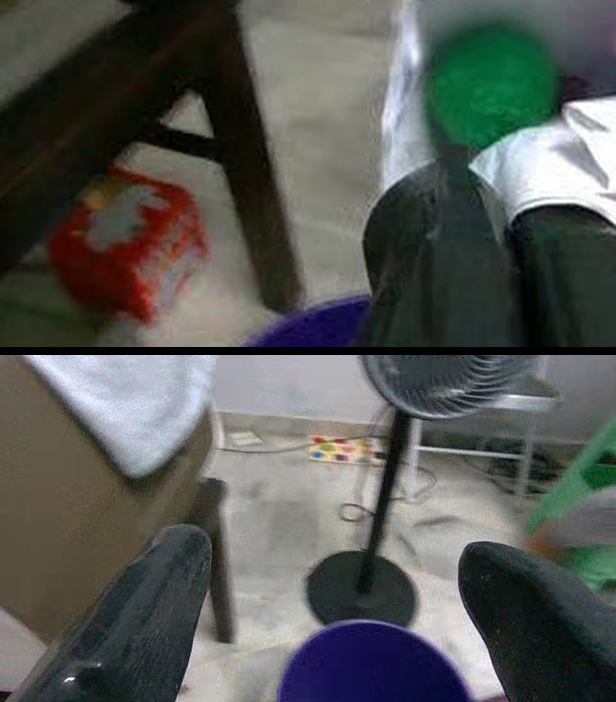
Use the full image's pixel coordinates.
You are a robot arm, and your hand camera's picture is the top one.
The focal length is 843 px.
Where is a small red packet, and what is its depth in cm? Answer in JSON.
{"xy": [121, 240], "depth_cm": 90.3}
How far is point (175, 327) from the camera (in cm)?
94.7
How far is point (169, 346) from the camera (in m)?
0.931
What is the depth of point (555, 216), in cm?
8.3
